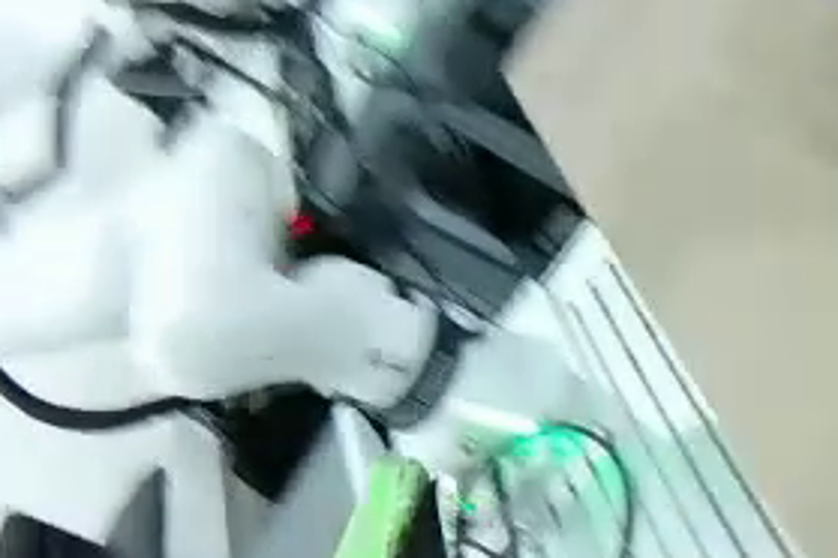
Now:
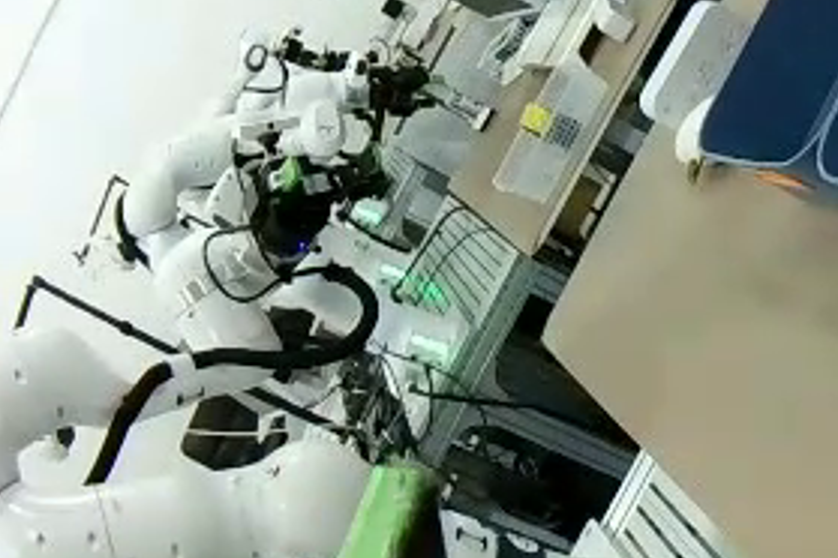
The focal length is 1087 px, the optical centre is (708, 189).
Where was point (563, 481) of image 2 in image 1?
[496, 176]
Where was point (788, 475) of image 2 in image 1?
[804, 372]
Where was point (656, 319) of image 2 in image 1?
[653, 103]
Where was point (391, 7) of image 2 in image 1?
out of view
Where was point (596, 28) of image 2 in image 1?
out of view
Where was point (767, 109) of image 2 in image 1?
out of view
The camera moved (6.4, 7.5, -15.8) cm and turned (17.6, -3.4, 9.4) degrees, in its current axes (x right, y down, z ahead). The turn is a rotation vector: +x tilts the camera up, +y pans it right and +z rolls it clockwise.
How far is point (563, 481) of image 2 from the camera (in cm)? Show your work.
In image 1: (496, 176)
Lens distortion: too large to triangulate
Depth by eye ≈ 235.7 cm
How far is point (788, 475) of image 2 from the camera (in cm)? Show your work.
In image 1: (804, 372)
Lens distortion: small
With the camera's turn undone = (804, 372) rotated by (-17.6, 3.4, -9.4) degrees = (945, 721)
Shift in y = 721 - 475 = 246 px
Pixels from centre = 721 - 189 = 532 px
Depth = (focal length · move down - pixels from centre · move ahead) / shift = (1087 · 7.5 - 532 · (-15.8)) / 246 = (8152.5 - (-8405.6)) / 246 = 16558.1 / 246 = 67.3 cm
